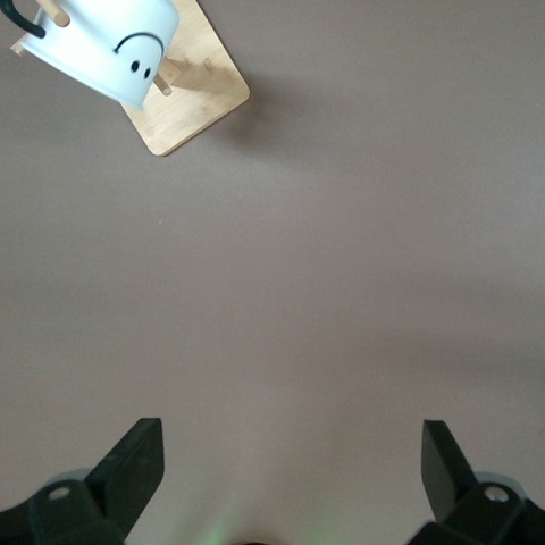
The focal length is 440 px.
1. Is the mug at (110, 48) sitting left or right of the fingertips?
left
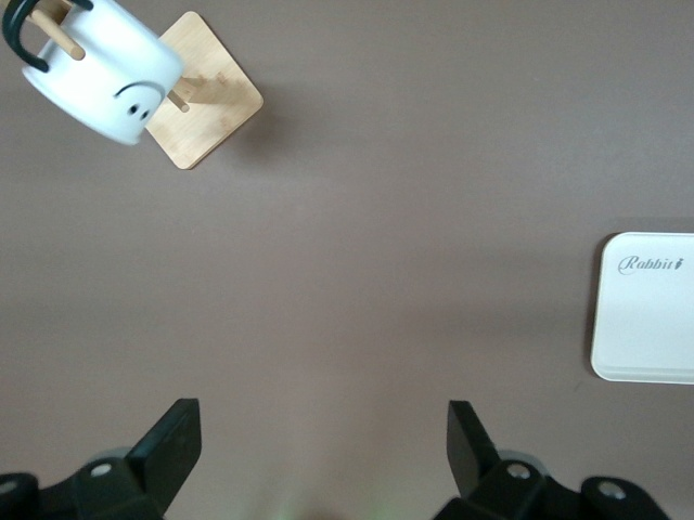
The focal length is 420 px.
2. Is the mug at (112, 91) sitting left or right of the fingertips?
left
